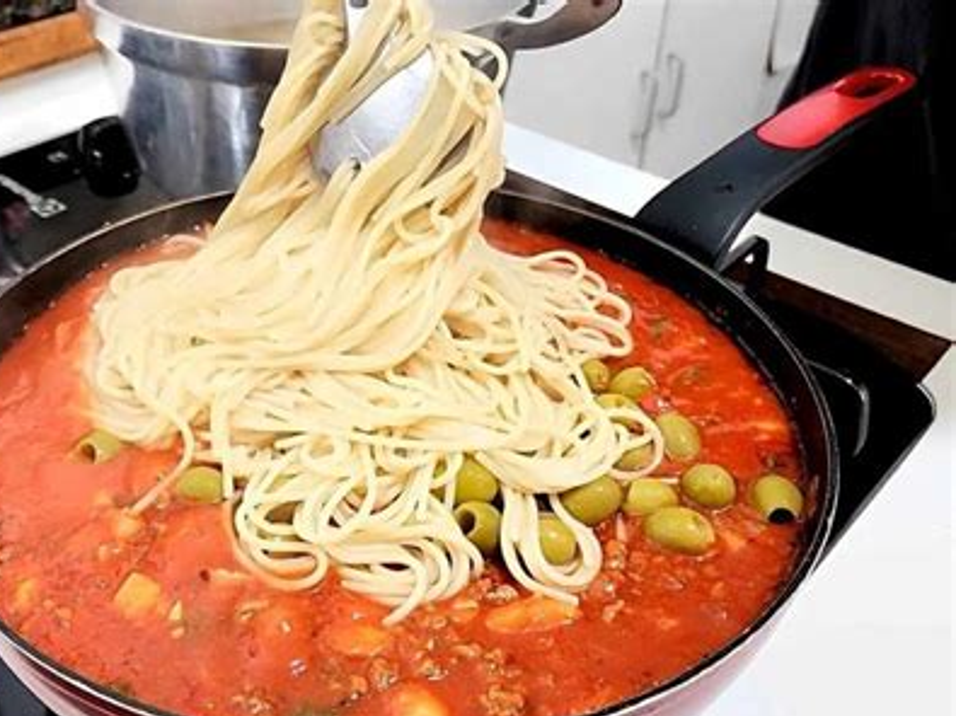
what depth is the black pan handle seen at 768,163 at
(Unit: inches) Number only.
28.4
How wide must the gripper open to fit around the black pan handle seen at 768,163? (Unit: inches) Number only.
1.0
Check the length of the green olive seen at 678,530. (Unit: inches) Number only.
1.0
